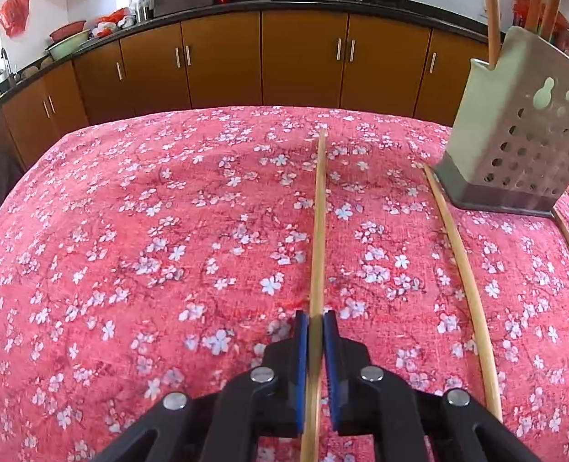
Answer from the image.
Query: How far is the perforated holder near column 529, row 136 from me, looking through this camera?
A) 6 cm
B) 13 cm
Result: B
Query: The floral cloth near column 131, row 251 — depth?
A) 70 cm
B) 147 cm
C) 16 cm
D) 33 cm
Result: C
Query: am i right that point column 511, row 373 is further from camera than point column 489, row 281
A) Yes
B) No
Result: B
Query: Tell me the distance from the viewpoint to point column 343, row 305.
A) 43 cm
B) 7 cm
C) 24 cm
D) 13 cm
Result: D
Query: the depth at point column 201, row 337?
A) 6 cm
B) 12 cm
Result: B
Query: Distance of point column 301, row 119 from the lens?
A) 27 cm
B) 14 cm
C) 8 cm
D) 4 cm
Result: A
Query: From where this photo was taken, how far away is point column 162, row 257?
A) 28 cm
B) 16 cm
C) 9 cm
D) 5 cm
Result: B
